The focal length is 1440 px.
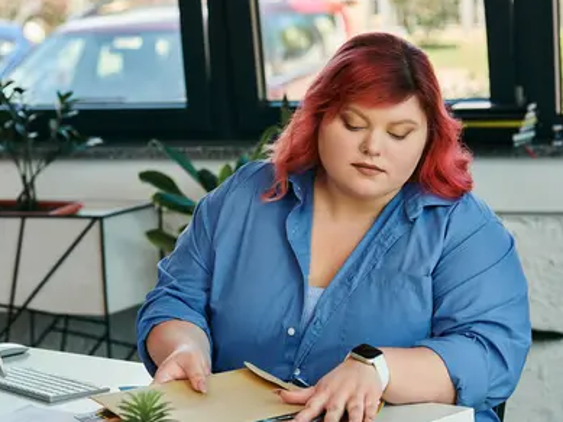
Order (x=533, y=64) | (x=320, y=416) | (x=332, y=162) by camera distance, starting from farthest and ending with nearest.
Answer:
(x=533, y=64)
(x=332, y=162)
(x=320, y=416)

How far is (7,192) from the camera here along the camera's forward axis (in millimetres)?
4475

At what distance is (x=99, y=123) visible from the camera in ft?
14.8

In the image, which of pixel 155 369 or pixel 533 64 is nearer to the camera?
pixel 155 369

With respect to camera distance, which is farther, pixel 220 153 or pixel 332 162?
pixel 220 153

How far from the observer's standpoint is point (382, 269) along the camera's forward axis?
2.28 metres

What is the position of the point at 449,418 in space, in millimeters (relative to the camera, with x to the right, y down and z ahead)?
(222, 275, 1911)

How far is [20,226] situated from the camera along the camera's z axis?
13.2 ft

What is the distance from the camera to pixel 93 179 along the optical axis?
172 inches

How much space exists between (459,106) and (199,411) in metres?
2.23

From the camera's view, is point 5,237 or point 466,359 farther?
point 5,237

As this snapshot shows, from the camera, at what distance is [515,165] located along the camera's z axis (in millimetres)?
3848

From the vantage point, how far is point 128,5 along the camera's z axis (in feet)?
14.4

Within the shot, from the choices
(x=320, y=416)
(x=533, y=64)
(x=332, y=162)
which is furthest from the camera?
(x=533, y=64)

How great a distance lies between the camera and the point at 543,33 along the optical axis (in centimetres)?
391

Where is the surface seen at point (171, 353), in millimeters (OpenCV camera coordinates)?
(-172, 223, 2255)

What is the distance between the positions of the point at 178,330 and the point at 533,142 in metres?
1.87

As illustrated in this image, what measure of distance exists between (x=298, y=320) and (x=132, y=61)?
230cm

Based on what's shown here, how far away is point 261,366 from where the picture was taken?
7.65ft

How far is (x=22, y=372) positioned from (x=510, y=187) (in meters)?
1.86

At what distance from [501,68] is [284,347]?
1.88m

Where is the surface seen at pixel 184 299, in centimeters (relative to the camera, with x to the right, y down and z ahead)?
(-16, 15, 241)

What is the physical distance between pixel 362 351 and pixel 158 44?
8.34 feet
